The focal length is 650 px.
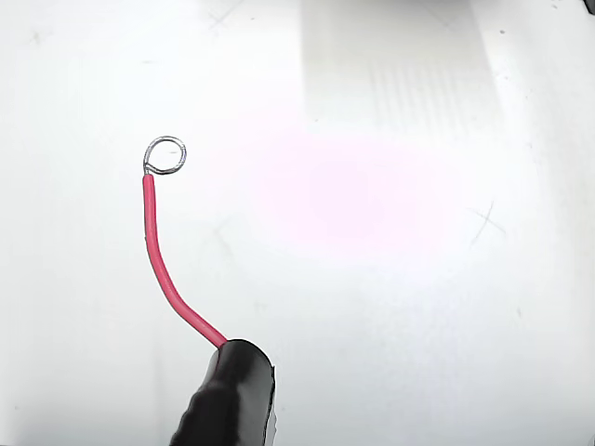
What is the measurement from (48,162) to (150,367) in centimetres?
10.4

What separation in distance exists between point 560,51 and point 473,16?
5.0cm

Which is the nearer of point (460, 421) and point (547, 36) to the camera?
point (460, 421)

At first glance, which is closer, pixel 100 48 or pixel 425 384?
pixel 425 384

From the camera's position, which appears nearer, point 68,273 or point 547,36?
point 68,273

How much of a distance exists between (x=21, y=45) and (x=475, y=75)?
0.230m

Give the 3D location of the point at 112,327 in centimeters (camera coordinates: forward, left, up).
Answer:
(23.0, 7.6, -3.9)

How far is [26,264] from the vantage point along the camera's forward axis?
9.38 inches

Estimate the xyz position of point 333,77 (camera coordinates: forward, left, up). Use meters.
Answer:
(0.284, -0.008, 0.067)

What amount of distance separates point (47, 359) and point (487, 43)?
0.818 ft

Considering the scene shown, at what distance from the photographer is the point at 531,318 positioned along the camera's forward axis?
0.785ft

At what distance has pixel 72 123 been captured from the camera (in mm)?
268

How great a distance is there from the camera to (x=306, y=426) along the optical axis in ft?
0.720

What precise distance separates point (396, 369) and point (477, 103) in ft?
0.423

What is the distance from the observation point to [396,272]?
245mm

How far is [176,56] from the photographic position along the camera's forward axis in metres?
0.285

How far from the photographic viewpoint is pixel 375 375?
229 millimetres

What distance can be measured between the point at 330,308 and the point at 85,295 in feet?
0.312

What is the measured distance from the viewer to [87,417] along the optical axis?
21.5cm

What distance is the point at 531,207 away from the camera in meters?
0.261

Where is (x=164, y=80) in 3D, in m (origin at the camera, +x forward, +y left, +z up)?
(0.279, 0.069, 0.066)
